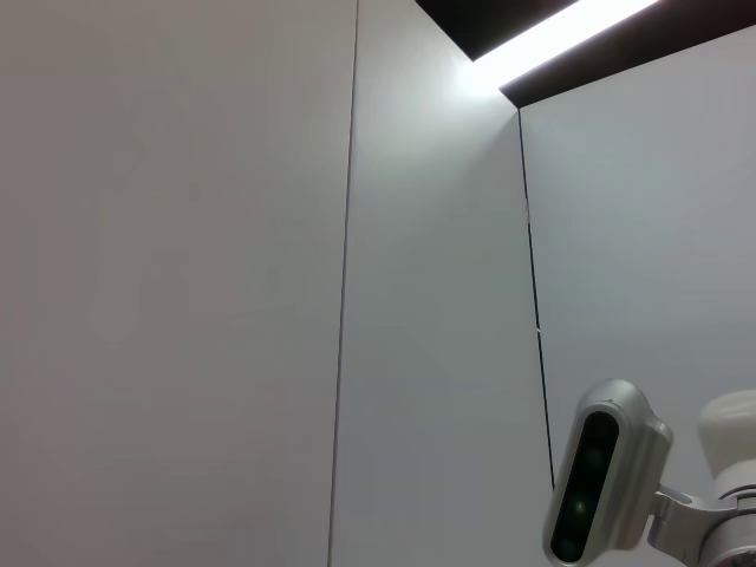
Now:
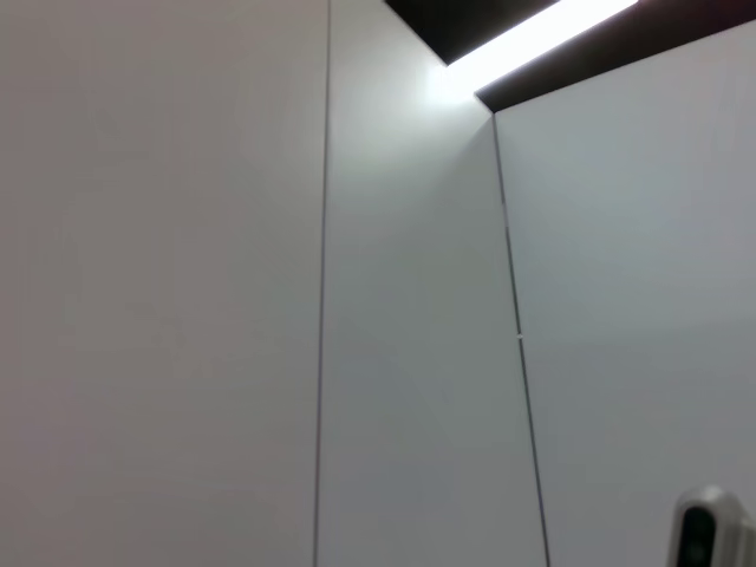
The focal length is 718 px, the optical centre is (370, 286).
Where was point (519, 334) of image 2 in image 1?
[537, 328]
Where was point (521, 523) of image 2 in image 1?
[536, 514]
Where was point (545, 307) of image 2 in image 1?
[565, 302]
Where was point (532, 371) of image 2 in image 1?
[551, 365]
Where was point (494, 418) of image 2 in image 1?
[512, 410]
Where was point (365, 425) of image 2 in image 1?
[385, 413]
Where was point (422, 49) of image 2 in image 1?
[448, 44]
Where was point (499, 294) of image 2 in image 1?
[519, 289]
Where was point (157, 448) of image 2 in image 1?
[188, 427]
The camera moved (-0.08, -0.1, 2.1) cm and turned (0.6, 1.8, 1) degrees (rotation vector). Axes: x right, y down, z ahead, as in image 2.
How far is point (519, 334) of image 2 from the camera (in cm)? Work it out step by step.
In image 1: (537, 328)
Lens distortion: small
Corrected for the turn = (537, 328) rotated by (-0.6, -1.8, -1) degrees = (514, 333)
Shift in x = 514 - 519 = -5 px, too small to triangulate
Depth by eye: about 103.8 cm
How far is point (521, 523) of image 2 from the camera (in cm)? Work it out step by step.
In image 1: (536, 514)
Lens distortion: small
Corrected for the turn = (536, 514) rotated by (-0.6, -1.8, -1) degrees = (517, 518)
Shift in y = 518 - 523 = -5 px, too small to triangulate
Depth by eye: about 88.9 cm
